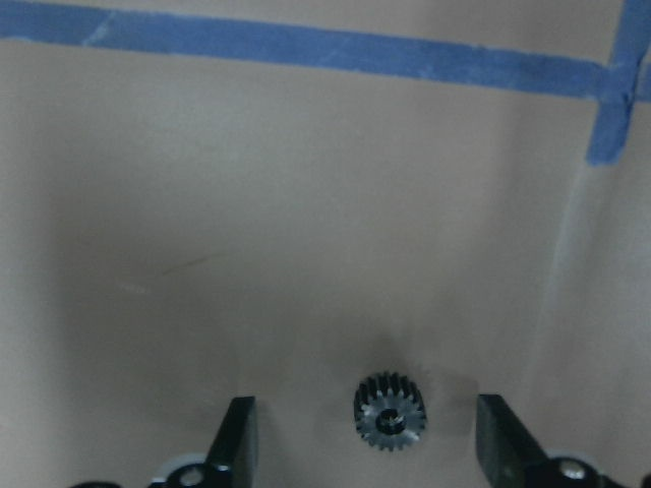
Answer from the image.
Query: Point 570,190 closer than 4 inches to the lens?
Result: no
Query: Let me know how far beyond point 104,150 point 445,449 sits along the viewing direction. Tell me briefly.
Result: With point 104,150 set to zero depth, point 445,449 sits at 0.9 inches.
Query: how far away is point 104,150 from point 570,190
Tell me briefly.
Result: distance from point 570,190 to point 104,150 is roughly 5.2 inches
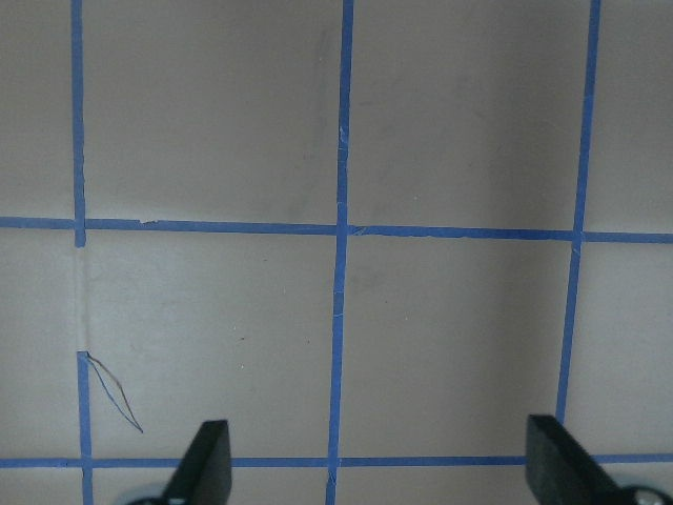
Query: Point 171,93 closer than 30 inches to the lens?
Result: yes
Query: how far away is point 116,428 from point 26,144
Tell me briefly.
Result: distance from point 26,144 to point 116,428 is roughly 11.2 inches
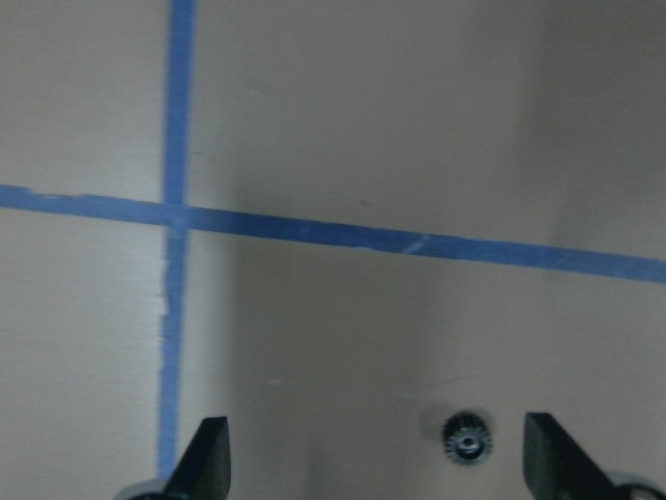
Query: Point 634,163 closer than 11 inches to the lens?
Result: yes
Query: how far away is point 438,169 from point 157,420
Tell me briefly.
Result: distance from point 157,420 to point 438,169 is roughly 7.0 inches
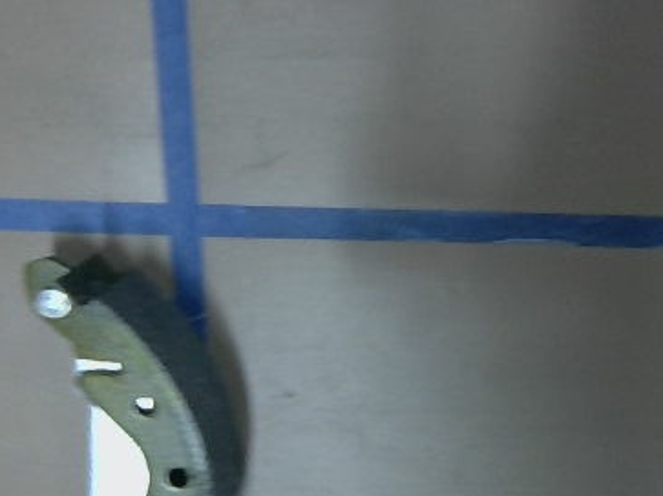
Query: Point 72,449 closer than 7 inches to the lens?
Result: no
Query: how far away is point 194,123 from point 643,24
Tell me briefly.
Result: distance from point 643,24 to point 194,123 is roughly 5.2 inches
